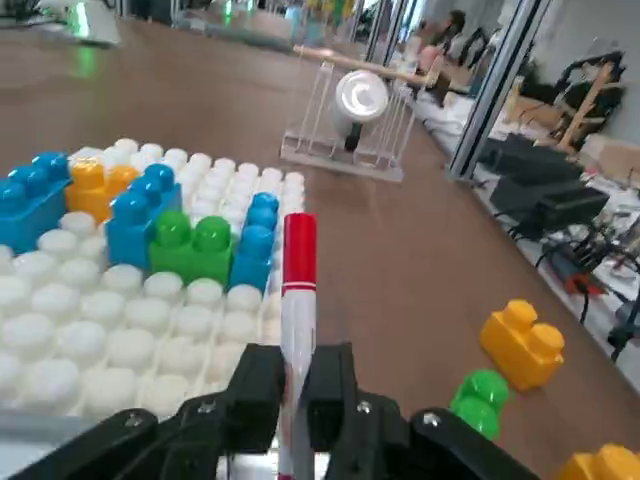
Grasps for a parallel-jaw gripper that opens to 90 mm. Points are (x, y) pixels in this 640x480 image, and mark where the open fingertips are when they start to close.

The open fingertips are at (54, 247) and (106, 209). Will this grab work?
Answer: No

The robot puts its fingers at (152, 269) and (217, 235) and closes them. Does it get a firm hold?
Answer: Yes

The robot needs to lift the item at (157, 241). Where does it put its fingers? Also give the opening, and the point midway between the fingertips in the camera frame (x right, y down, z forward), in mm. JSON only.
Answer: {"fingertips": [[83, 228], [193, 217]], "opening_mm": 87, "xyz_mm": [-152, -18, 325]}

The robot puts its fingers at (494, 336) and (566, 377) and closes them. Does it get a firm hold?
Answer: No

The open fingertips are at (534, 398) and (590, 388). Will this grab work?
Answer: No

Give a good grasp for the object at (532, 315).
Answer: [[489, 311], [552, 385]]

